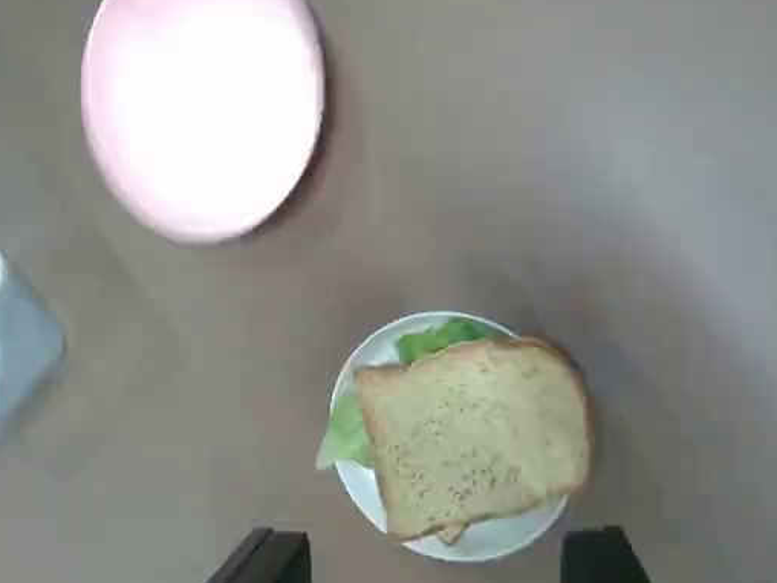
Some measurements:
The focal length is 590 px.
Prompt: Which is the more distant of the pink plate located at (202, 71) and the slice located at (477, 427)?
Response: The farther one is the pink plate.

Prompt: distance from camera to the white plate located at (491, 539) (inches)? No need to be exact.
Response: Depth: 17 in.

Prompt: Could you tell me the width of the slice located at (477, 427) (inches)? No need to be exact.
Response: 5 in, roughly.

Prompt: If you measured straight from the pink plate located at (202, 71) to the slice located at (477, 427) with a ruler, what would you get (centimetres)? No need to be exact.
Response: I get 33 cm.

